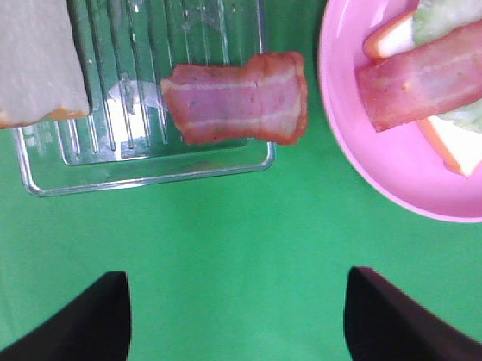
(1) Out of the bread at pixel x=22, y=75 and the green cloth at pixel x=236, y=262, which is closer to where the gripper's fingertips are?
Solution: The bread
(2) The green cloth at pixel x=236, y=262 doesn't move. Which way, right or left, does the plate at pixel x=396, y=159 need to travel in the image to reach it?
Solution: Left
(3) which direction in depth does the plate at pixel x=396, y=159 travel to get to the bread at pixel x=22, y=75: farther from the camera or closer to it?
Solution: Closer
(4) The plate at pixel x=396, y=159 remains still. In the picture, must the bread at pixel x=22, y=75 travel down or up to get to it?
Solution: Down
